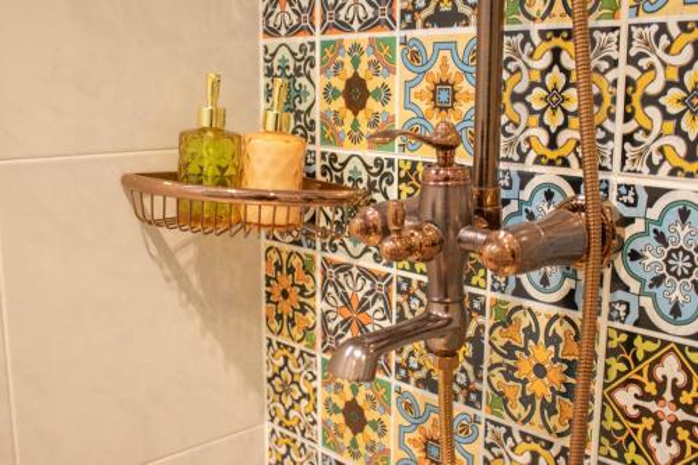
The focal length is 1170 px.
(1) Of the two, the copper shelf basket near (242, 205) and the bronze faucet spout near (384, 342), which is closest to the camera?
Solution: the bronze faucet spout
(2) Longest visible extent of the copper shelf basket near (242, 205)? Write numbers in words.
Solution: twenty-three centimetres
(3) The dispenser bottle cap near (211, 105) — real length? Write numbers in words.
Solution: five centimetres
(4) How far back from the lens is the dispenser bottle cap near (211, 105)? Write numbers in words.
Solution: one hundred eighteen centimetres
